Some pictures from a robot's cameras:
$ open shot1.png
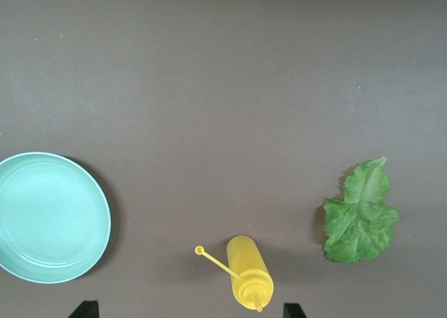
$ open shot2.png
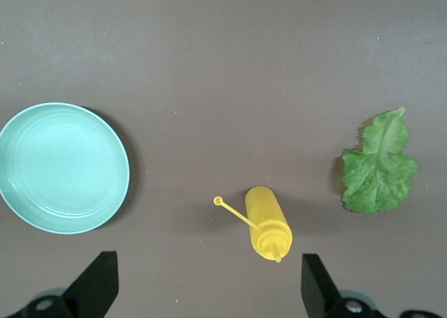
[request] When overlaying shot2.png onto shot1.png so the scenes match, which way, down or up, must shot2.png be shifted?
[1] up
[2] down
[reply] 2
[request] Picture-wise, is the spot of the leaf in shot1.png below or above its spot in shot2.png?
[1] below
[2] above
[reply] 1
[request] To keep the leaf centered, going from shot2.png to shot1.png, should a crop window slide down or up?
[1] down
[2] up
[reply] 1
